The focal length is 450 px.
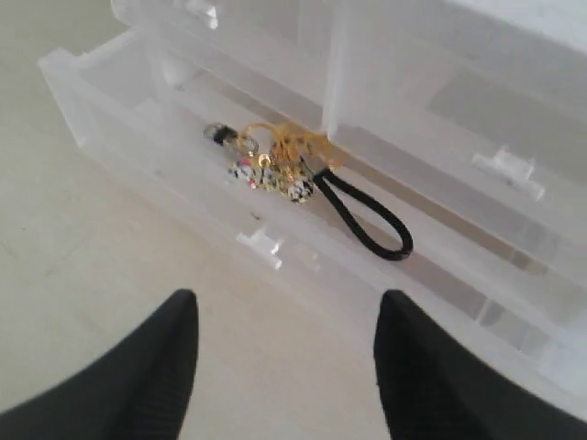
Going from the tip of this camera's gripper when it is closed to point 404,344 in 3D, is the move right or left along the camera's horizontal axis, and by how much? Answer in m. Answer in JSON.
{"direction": "right", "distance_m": 0.023}

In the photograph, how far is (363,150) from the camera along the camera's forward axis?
241 millimetres

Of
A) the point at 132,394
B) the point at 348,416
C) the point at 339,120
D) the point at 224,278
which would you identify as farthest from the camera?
the point at 224,278

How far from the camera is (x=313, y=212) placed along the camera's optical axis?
0.30 metres

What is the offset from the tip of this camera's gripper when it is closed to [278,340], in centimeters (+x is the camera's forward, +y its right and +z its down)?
(20.7, -0.9, 6.9)

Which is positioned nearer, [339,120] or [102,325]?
[339,120]

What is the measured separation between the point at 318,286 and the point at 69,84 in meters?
0.22

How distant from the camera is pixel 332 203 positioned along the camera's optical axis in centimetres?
27.5

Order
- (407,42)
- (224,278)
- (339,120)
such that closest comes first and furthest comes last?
(407,42) < (339,120) < (224,278)

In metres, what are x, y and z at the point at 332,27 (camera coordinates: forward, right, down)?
(0.201, 0.018, -0.077)

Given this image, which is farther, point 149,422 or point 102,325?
point 102,325

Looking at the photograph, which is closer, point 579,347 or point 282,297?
point 579,347

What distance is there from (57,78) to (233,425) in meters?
0.24

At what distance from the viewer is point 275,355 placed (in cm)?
32.1

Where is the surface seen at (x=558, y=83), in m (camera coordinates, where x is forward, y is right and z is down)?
(0.146, 0.085, -0.038)

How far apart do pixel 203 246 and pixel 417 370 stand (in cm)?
30.7

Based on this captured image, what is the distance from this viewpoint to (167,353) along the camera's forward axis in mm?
85

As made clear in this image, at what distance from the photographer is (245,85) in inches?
10.73

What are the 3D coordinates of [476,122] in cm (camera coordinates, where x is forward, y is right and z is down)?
(18.8, 7.6, -3.3)

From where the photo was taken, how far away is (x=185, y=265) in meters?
0.36

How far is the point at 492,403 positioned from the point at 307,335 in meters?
0.27

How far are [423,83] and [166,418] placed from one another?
0.16 m

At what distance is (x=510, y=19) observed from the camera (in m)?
0.15

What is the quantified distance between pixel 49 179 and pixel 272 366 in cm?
26.7

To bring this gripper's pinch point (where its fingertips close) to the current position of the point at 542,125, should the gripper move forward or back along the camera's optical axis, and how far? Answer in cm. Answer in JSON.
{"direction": "forward", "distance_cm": 4.7}

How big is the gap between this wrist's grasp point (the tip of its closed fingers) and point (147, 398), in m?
0.05

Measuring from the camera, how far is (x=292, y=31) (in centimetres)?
22.3
